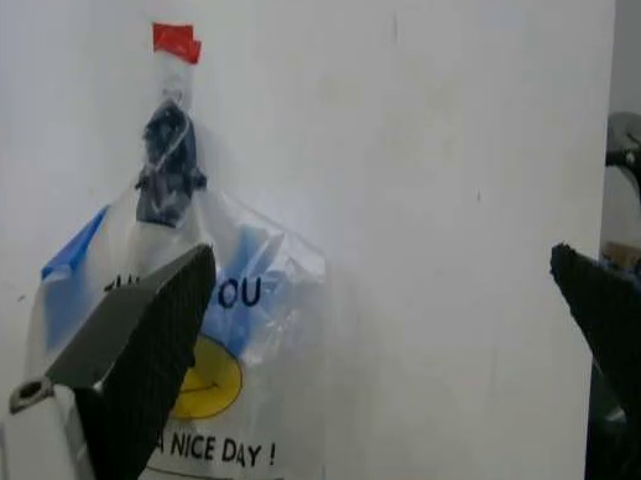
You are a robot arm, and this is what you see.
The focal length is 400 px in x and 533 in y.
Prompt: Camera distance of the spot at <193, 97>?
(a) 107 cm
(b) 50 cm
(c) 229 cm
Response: b

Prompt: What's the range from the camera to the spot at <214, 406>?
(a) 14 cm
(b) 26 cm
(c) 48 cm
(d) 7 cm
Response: c

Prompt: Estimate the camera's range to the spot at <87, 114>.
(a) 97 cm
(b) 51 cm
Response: b

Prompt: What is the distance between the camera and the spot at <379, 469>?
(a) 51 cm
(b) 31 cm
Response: a

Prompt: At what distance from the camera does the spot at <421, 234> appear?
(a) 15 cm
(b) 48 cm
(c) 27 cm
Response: b

